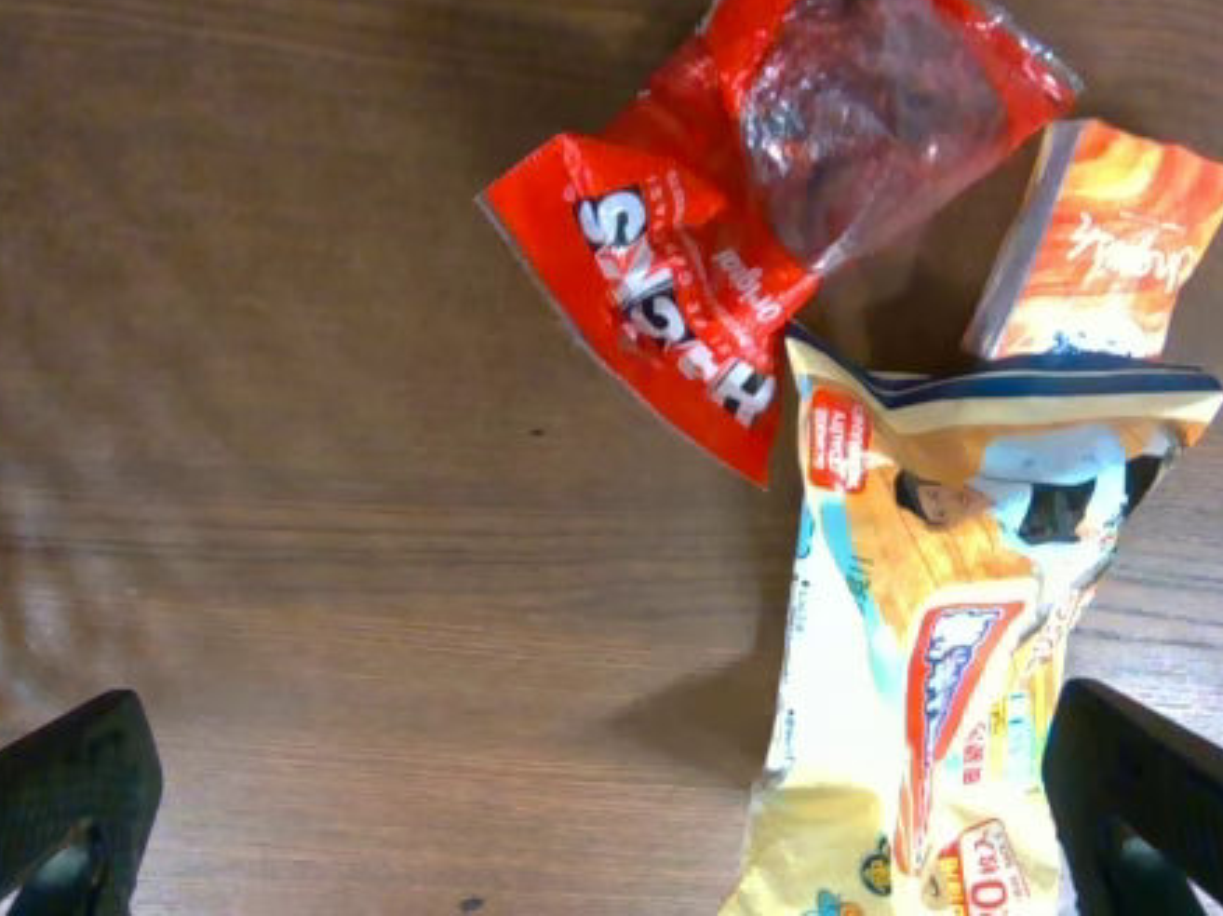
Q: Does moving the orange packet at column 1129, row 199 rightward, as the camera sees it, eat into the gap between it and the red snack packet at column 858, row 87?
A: no
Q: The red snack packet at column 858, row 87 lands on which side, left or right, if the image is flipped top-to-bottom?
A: right
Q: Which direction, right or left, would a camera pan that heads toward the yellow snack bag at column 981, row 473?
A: right
